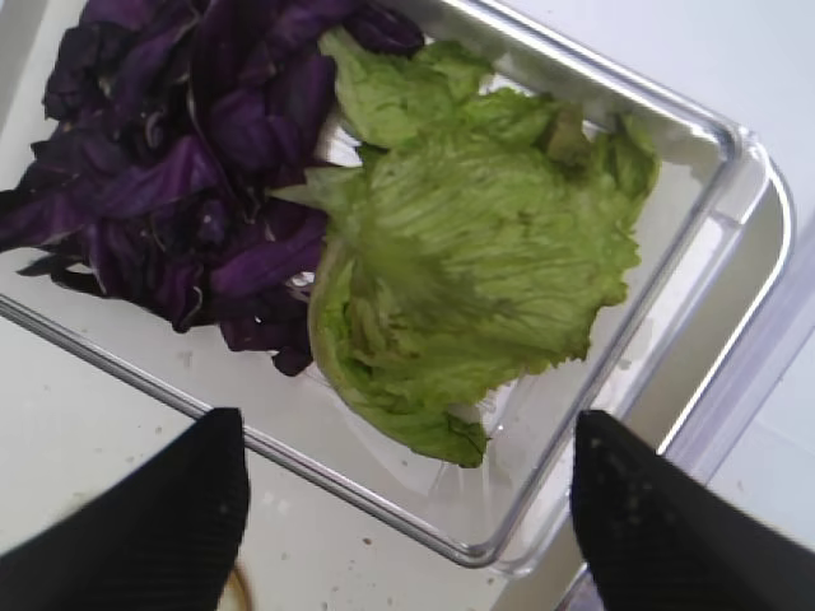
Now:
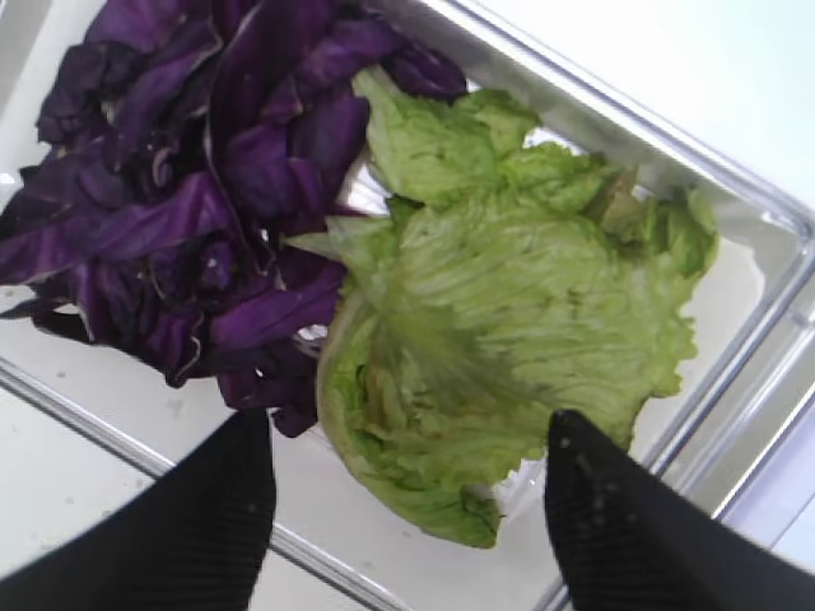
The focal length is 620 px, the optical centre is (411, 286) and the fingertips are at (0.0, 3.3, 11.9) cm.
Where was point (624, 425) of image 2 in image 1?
[579, 333]
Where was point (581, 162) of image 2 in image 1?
[531, 102]
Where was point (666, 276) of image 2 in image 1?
[608, 195]
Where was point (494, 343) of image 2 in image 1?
[457, 265]
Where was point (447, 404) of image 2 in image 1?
[419, 323]
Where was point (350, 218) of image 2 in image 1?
[326, 168]
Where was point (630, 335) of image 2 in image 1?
[578, 249]
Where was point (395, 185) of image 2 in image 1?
[364, 134]
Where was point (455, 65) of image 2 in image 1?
[411, 21]
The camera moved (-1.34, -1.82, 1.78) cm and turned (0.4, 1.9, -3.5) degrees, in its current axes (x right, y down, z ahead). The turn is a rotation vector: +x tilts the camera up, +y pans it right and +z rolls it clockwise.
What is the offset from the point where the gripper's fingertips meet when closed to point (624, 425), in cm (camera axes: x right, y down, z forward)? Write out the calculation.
Match in image 1: (579, 333)
Lens distortion: small
With the camera's turn undone = (579, 333) rotated by (-0.4, -1.9, 3.5) degrees = (554, 346)
Disparity in y = 346 - 425 = -79 px
Pixels from centre = 346 - 286 = 60 px
Depth = (focal length * move down - pixels from centre * move ahead) / disparity = (620 * (-1.82) - 60 * 1.78) / (-79) = (-1128.4 - 106.8) / (-79) = -1235.2 / (-79) = 15.6 cm
Right of the camera = (x - centre x) * depth / focal length = (624 - 411) * 15.6 / 620 = 5.4 cm
Down from the camera = (y - centre y) * depth / focal length = (425 - 286) * 15.6 / 620 = 3.5 cm
From the fingertips = (right, down, depth) - fingertips = (5.4, 3.5, 15.6) - (0.0, 3.3, 11.9) = (5.4, 0.2, 3.7) cm
Is that point where the fingertips would close? no
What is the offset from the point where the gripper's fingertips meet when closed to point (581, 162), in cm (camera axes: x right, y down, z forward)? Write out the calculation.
Match in image 1: (531, 102)
Lens distortion: small
With the camera's turn undone = (531, 102) rotated by (-0.4, -1.9, 3.5) degrees = (520, 115)
Disparity in x = 520 - 581 = -61 px
Pixels from centre = 520 - 411 = 109 px
Depth = (focal length * move right - pixels from centre * move ahead) / disparity = (620 * (-1.34) - 109 * 1.78) / (-61) = (-830.8 - 194.02) / (-61) = -1024.82 / (-61) = 16.8 cm
Right of the camera = (x - centre x) * depth / focal length = (581 - 411) * 16.8 / 620 = 4.6 cm
Down from the camera = (y - centre y) * depth / focal length = (162 - 286) * 16.8 / 620 = -3.4 cm
From the fingertips = (right, down, depth) - fingertips = (4.6, -3.4, 16.8) - (0.0, 3.3, 11.9) = (4.6, -6.7, 4.9) cm
Is that point where the fingertips would close? no
